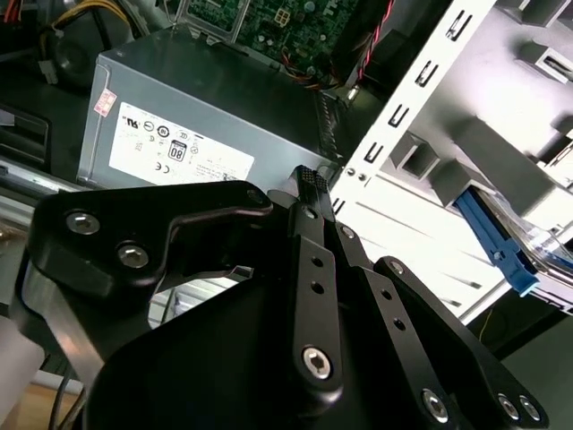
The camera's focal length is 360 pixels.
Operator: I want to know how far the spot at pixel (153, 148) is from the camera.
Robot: 0.20 meters.
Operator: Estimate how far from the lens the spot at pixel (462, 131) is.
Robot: 0.35 meters.
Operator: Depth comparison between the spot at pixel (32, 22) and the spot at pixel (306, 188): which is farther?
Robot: The spot at pixel (32, 22).
